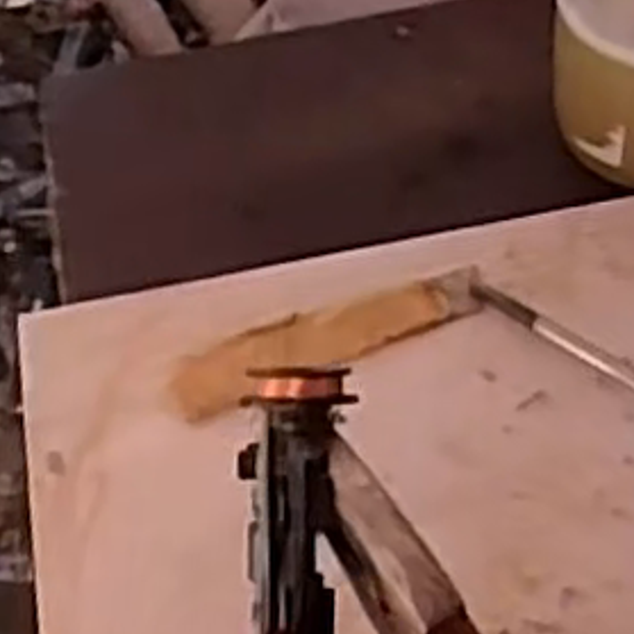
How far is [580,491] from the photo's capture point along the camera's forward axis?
0.453 meters

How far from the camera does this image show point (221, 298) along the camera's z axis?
19.94 inches

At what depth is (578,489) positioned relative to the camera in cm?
45.3

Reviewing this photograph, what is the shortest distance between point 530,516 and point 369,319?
0.086 meters

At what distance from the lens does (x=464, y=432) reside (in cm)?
46.8

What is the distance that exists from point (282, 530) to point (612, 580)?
194mm

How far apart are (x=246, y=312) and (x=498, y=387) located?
8.8 cm

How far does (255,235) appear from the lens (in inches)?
21.00

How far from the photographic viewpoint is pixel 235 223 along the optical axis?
540mm

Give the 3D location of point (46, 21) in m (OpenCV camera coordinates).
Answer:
(-0.210, -0.231, 1.192)

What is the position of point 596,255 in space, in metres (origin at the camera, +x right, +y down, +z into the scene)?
(0.094, -0.021, 0.501)

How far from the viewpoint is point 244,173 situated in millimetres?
553

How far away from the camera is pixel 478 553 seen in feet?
1.460

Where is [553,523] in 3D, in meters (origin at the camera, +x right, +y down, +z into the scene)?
(0.071, 0.062, 0.449)

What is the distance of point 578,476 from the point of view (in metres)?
0.455

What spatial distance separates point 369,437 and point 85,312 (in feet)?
0.348
